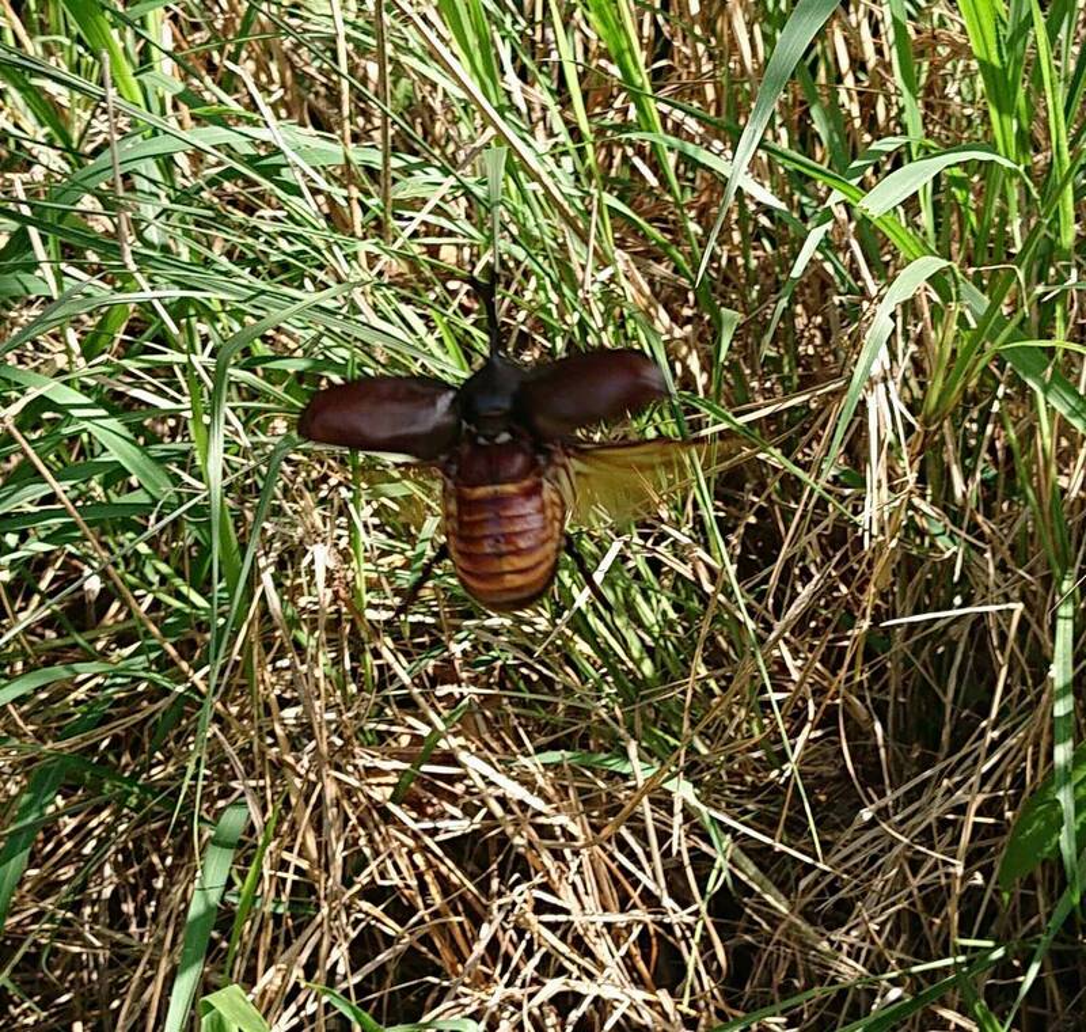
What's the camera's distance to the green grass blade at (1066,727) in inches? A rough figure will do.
approximately 17 in
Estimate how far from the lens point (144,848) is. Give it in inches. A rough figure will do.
approximately 20 in
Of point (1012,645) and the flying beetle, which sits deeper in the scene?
point (1012,645)
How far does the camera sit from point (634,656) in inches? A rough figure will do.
approximately 19 in
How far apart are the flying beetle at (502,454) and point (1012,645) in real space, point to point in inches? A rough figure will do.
approximately 5 in
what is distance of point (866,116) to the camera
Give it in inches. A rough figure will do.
approximately 20 in
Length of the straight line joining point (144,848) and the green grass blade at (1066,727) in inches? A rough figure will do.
approximately 7 in
